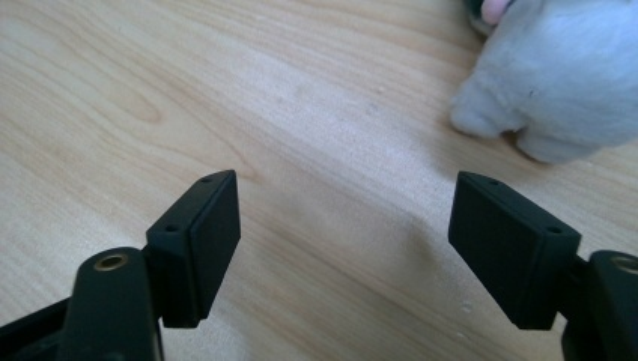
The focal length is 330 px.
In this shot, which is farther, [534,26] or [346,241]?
[346,241]

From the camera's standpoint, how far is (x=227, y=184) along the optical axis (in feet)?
0.293

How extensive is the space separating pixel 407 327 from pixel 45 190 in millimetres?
142

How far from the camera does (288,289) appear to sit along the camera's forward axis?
111mm

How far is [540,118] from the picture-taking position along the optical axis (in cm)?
9.4

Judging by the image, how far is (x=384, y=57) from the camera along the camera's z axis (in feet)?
0.452

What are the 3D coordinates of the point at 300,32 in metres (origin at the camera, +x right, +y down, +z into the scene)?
(-0.008, -0.065, 0.143)

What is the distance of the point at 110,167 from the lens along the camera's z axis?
12.6 cm

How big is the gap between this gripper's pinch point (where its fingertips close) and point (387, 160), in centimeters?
2.5

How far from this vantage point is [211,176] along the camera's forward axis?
0.302 feet

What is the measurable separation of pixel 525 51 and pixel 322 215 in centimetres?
7.8

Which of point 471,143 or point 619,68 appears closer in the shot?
point 619,68

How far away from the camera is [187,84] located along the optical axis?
0.137 meters

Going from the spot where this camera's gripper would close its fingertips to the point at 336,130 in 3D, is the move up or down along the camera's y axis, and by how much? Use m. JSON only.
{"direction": "up", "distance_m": 0.026}

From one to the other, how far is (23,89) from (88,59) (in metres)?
0.029

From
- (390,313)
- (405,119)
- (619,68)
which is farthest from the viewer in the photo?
(405,119)

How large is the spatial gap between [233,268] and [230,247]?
2.7 cm

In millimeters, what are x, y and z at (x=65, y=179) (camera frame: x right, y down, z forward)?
(-98, 0, 126)

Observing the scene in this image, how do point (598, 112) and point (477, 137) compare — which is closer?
point (598, 112)

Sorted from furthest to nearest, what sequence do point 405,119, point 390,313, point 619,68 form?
point 405,119 → point 390,313 → point 619,68

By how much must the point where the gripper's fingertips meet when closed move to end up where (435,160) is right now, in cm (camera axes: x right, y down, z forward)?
(3.5, -1.4, 1.1)

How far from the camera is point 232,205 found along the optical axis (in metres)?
0.093

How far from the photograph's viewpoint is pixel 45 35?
5.80 inches

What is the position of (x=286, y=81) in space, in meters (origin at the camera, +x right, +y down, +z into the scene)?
(-0.013, -0.041, 0.136)

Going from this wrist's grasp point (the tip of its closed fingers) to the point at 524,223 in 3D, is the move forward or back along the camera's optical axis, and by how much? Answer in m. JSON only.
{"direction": "back", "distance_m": 0.044}

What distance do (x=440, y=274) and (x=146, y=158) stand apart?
11.7 centimetres

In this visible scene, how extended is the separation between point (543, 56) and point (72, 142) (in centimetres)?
16.5
